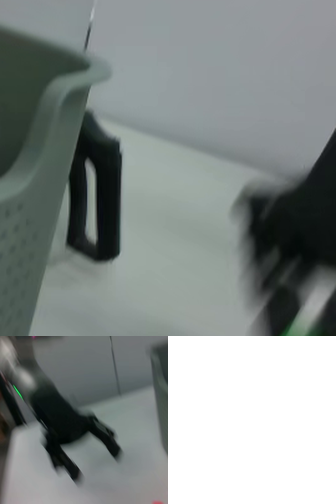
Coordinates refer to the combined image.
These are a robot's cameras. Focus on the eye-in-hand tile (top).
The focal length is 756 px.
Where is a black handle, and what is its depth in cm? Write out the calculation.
Position in the image: (97, 198)
Endpoints: (92, 259), (95, 120)
Size in pixels = √((95 − 92)² + (259 − 120)²) = 139 px
Physical size ≈ 10.0 cm
Distance from the camera = focal length × physical size ÷ size in pixels = 756 × 10.0 ÷ 139 = 54.4 cm
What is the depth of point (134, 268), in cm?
58.2
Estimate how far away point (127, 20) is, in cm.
90.7
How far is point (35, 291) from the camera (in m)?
0.361
